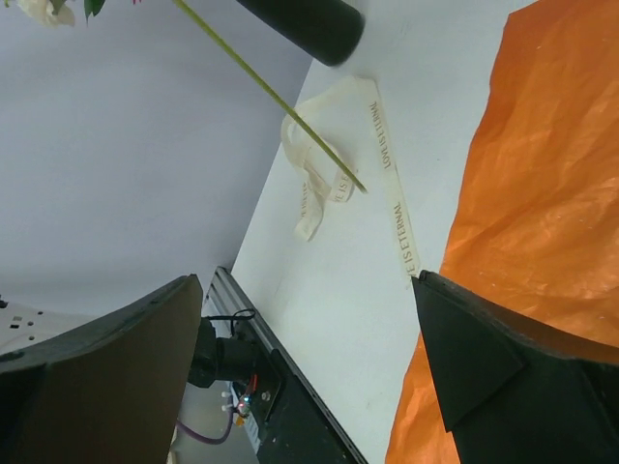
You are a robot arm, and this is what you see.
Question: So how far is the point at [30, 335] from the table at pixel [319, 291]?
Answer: 13.5 inches.

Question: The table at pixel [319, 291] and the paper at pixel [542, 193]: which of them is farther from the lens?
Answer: The table.

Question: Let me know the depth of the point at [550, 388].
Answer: 2.6 inches.

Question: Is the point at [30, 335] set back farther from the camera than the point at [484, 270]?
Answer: Yes.

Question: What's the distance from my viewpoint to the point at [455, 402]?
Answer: 4.3 inches.

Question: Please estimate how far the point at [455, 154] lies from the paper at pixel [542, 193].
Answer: 4.2 inches.

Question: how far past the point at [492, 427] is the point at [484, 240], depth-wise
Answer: 9.4 inches.

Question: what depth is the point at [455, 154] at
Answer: 15.0 inches.

